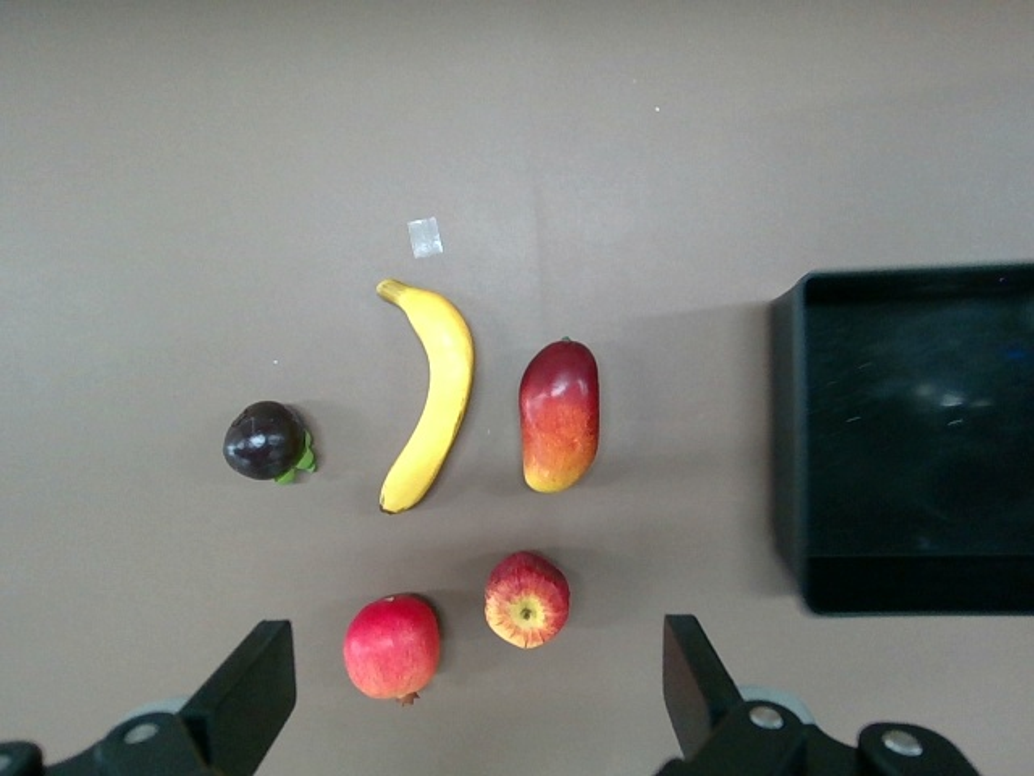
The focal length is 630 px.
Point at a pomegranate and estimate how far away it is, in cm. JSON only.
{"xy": [393, 645], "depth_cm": 48.3}
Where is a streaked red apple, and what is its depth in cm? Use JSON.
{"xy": [525, 590], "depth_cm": 48.2}
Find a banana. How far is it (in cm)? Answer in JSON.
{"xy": [443, 332], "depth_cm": 49.2}
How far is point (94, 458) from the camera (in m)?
0.534
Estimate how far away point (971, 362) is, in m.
0.508
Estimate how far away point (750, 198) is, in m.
0.508
